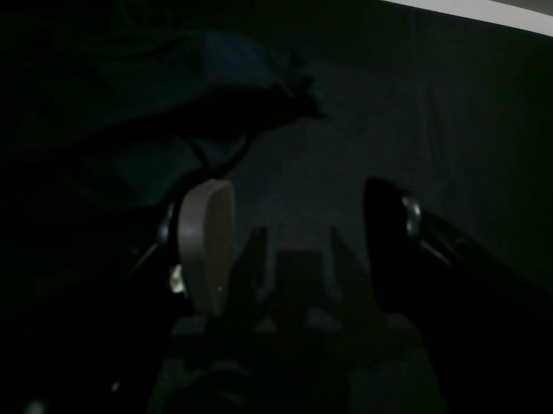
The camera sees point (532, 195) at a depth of 28.7 centimeters.
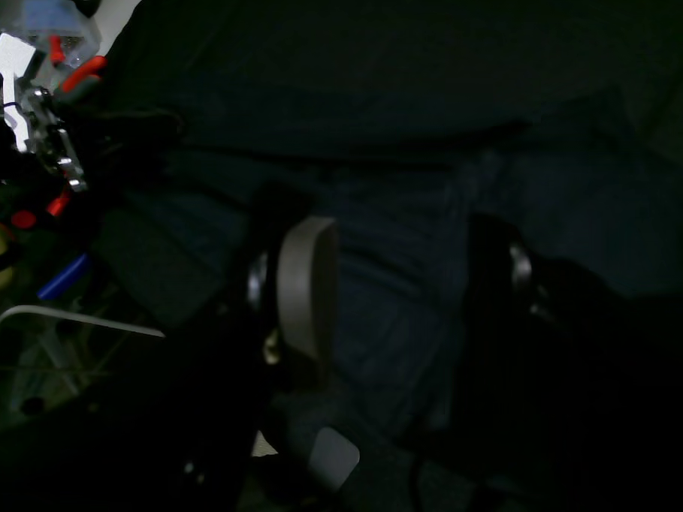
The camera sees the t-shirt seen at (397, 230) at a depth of 27.4 centimeters.
